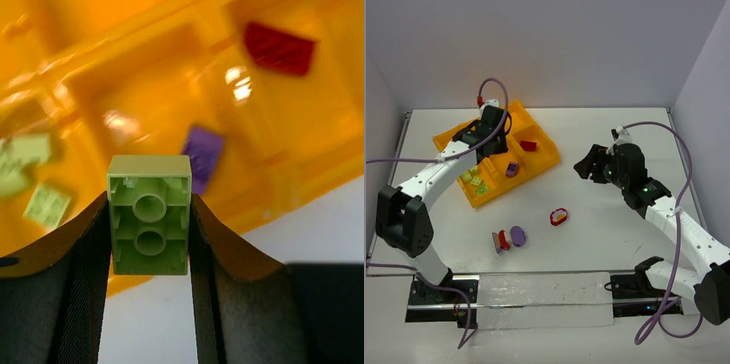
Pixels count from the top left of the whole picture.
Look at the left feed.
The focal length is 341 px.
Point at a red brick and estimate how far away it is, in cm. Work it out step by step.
Location: (279, 48)
Edge pixels: (271, 69), (283, 31)
Apparent size = √((283 − 271)² + (69 − 31)²) = 40 px
Physical size ≈ 3.2 cm
Distance from the camera = focal length × physical size ÷ apparent size = 341 × 3.2 ÷ 40 = 27.3 cm
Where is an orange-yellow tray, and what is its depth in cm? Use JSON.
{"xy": [148, 51], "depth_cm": 25.8}
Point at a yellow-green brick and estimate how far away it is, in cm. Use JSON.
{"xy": [148, 199], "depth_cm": 12.8}
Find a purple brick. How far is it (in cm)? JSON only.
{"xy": [201, 155], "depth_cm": 28.9}
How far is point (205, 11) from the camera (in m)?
0.23
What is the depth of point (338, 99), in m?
0.31
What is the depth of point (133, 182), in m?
0.13
